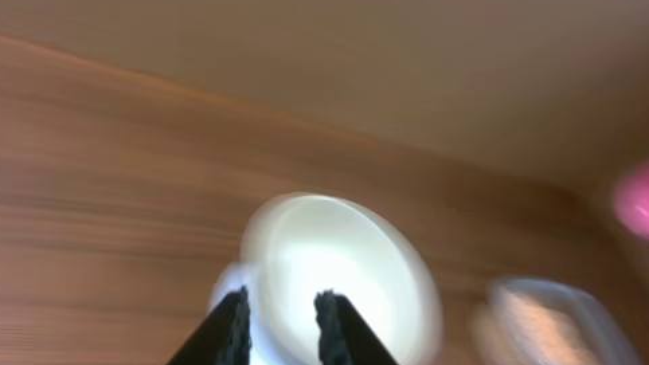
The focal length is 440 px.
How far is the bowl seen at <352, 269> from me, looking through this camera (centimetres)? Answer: 43.8 centimetres
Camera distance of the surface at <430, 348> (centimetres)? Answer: 50.5 centimetres
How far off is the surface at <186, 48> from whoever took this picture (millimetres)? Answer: 542 millimetres
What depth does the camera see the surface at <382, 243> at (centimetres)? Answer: 42.2 centimetres
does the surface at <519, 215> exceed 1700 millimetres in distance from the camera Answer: no
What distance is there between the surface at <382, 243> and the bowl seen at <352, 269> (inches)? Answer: 1.6 inches
